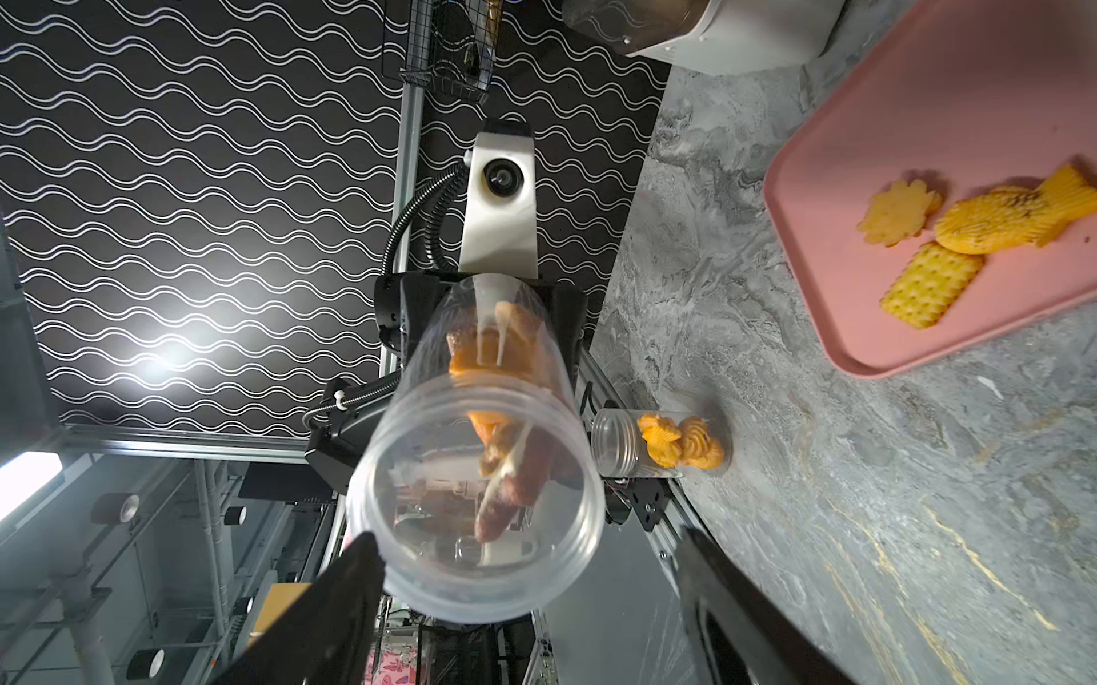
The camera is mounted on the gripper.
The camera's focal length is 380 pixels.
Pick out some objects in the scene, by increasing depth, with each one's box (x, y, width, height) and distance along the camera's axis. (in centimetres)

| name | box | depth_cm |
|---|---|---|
| yellow square cracker | [880, 242, 105, 87] | 24.1 |
| yellow square cracker | [857, 180, 85, 67] | 26.1 |
| yellow flower-shaped cookie | [683, 438, 42, 32] | 39.5 |
| orange snack | [678, 417, 47, 53] | 39.7 |
| yellow flower-shaped cookie | [678, 417, 32, 46] | 40.1 |
| orange snack | [637, 414, 45, 54] | 40.1 |
| yellow flower-shaped cookie | [647, 441, 35, 27] | 40.5 |
| yellow flower-shaped cookie | [638, 414, 43, 29] | 40.6 |
| black wire basket | [401, 0, 103, 104] | 57.5 |

